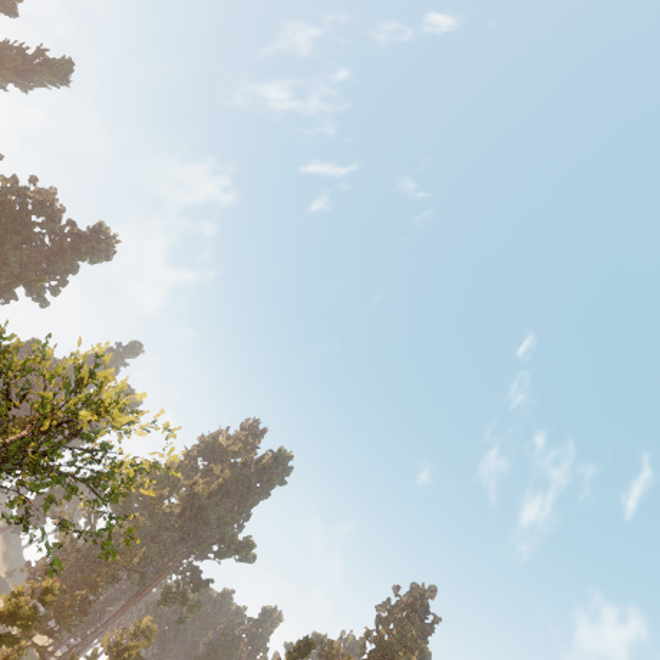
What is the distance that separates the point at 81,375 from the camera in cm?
2464

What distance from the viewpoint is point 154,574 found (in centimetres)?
7311

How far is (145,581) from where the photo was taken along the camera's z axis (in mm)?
71773

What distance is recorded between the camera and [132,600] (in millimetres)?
69994

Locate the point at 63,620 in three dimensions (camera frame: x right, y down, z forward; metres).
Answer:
(-38.67, 41.95, 59.51)

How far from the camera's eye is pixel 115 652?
2168 inches

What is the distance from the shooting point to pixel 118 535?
7366cm

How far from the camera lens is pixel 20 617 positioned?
130 feet

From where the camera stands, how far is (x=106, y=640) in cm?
5812

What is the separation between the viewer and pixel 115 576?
6638 centimetres
